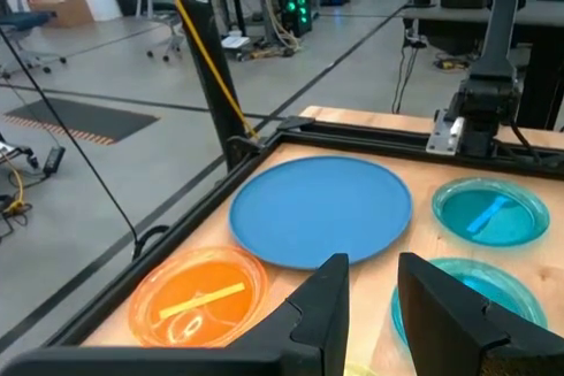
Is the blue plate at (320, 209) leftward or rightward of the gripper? Left
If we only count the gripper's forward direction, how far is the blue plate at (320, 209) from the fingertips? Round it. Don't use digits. Seventeen inches
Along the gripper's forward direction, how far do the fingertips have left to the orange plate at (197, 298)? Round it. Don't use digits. Eleven inches
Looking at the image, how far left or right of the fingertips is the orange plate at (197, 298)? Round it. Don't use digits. Left: seven inches
